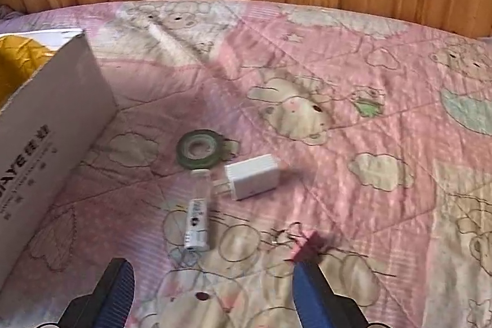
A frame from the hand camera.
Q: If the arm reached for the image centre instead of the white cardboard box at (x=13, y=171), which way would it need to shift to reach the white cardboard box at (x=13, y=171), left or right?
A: left
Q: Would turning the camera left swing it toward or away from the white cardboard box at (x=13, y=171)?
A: toward
